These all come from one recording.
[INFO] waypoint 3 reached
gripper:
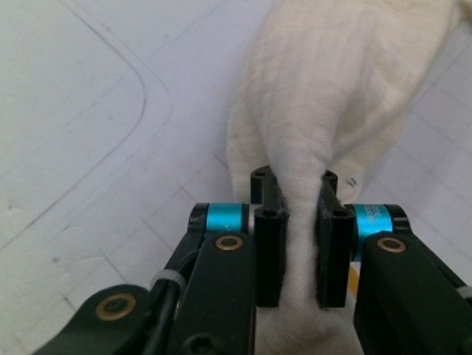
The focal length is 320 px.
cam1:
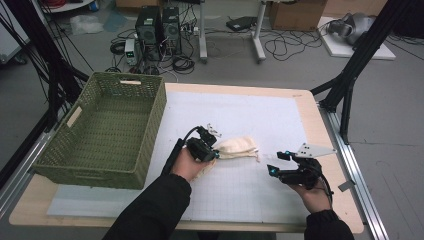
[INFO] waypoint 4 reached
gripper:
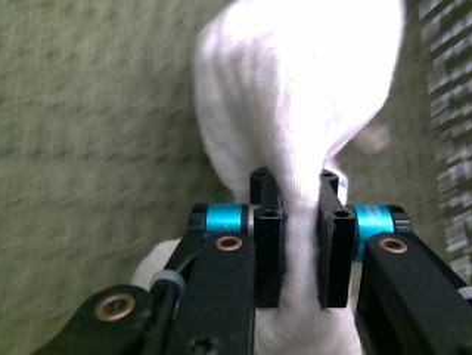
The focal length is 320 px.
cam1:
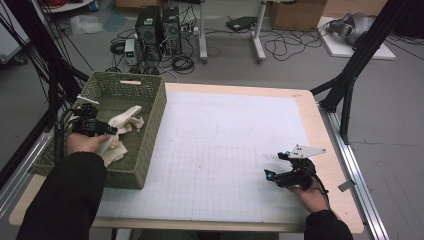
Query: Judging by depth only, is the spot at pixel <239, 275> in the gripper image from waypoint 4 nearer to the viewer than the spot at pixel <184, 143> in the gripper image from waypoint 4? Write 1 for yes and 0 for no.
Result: 1
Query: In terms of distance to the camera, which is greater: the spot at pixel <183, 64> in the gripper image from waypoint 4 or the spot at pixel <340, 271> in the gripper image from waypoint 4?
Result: the spot at pixel <183, 64> in the gripper image from waypoint 4
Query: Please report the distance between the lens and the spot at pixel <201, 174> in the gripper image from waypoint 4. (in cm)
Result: 16.0 cm
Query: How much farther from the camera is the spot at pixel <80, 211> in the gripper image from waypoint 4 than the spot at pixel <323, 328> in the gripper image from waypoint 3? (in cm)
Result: 6.1 cm
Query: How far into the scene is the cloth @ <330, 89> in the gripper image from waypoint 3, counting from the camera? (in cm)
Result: 9.1 cm
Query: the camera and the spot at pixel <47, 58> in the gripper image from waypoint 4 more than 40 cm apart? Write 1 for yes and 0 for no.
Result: 0
